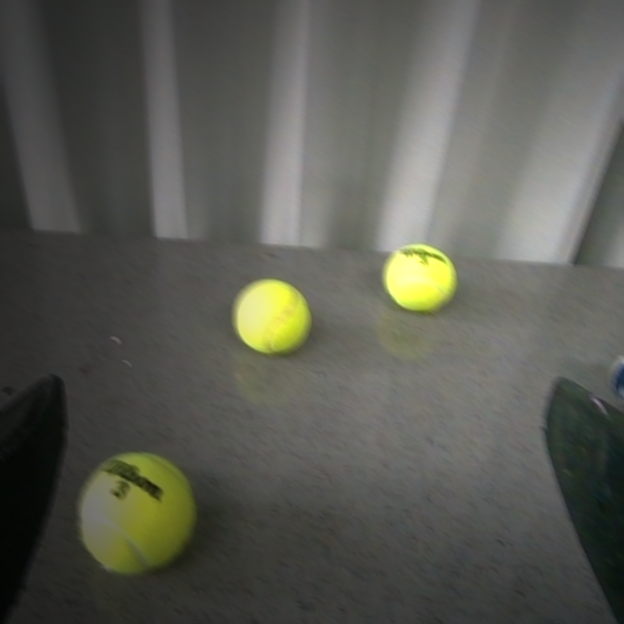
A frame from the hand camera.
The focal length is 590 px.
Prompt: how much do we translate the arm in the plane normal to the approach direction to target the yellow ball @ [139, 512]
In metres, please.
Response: left 0.068, down 0.202

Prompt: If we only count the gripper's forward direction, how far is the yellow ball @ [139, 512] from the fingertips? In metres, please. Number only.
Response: 0.137

